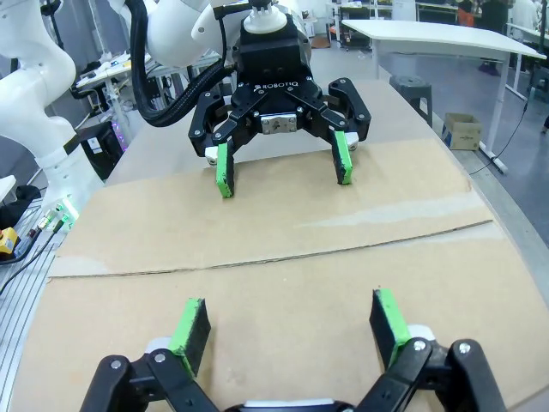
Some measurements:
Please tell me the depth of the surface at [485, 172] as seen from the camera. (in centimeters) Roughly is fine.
169 centimeters, roughly.
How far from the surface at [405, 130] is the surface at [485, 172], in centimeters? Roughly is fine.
My estimate is 166 centimeters.
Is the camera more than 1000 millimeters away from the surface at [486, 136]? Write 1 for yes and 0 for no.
1
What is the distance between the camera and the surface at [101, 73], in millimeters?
Somewhere near 1702 millimeters.
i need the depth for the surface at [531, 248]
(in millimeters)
Close to 1202 millimeters.
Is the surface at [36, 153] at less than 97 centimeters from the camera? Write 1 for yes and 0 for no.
1
